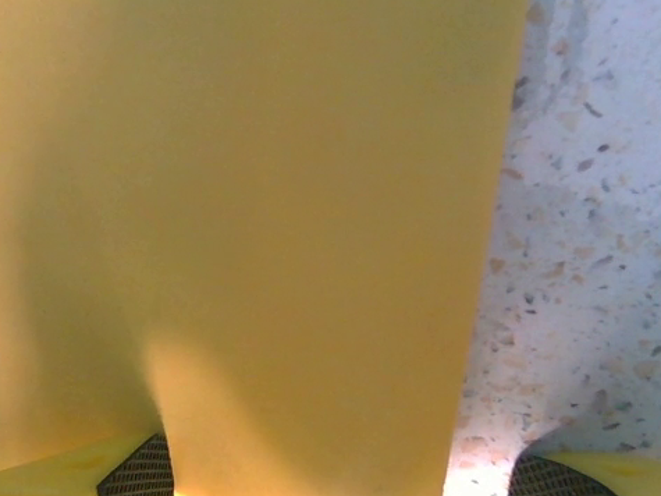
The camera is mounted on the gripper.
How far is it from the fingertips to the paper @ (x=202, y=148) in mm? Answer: 58
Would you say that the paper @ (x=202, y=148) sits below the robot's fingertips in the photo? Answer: no
